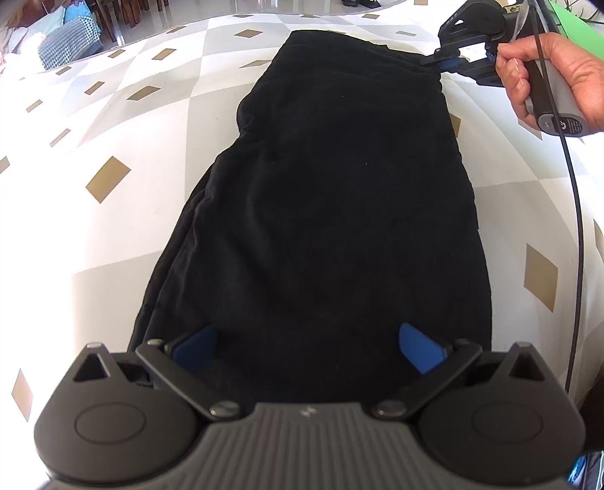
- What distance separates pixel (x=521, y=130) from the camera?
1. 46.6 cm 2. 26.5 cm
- 2
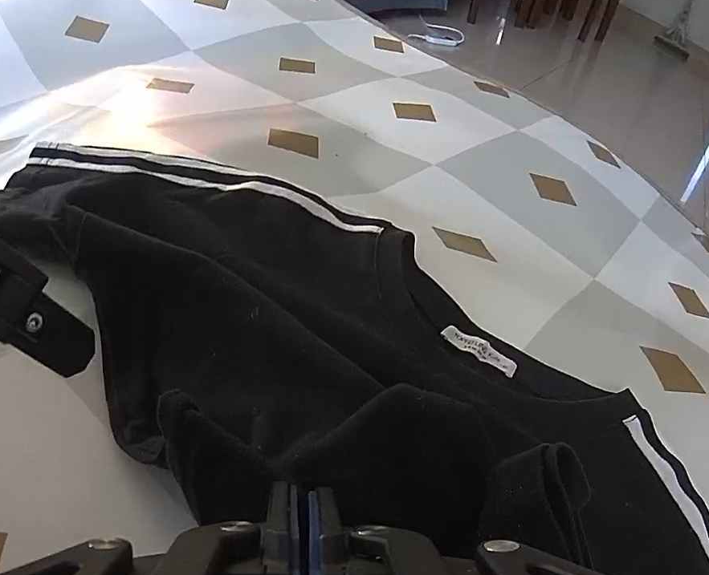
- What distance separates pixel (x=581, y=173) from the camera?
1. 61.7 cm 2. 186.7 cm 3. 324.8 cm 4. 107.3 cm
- 1
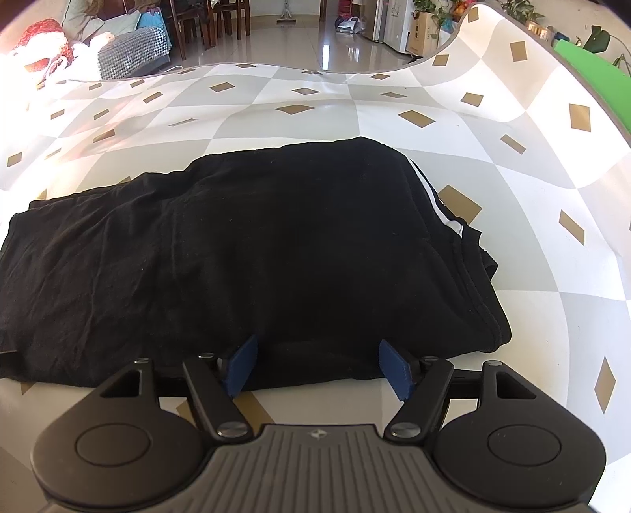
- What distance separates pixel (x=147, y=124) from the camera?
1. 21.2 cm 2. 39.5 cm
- 2
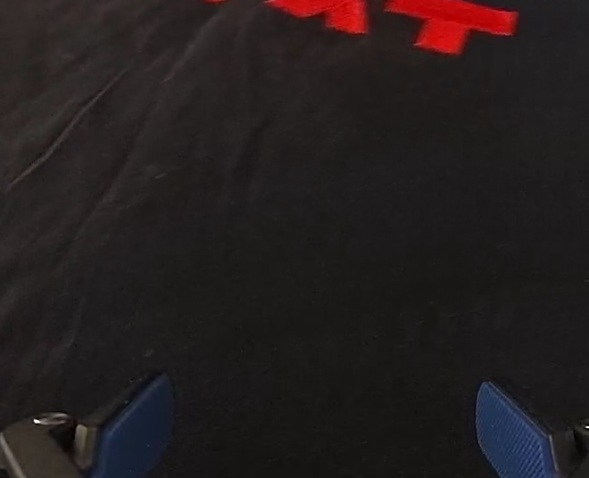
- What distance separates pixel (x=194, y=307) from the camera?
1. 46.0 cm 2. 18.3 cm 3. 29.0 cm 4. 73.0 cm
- 2
